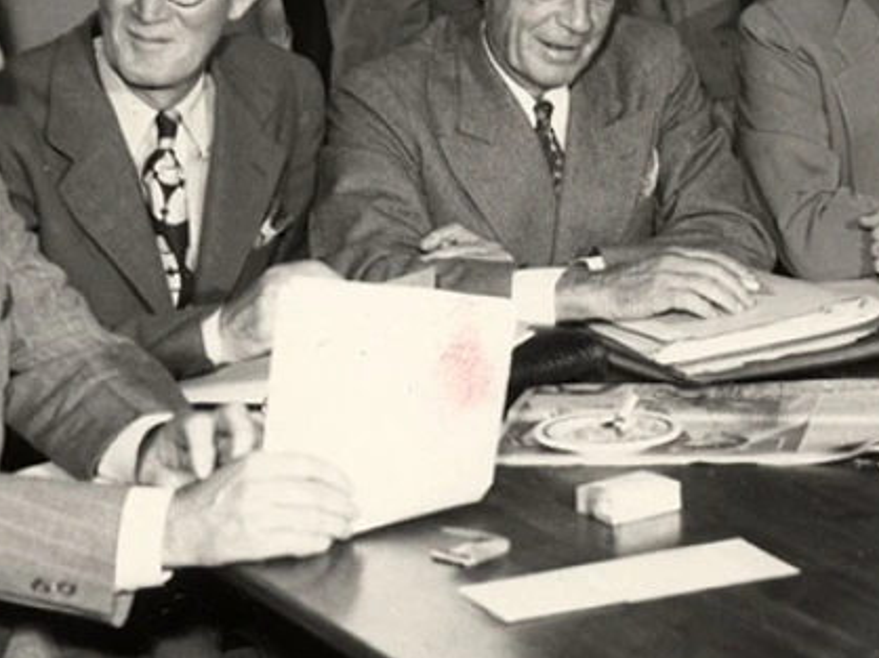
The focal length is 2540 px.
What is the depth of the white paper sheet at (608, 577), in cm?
215.2
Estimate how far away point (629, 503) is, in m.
2.332
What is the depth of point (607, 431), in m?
2.576
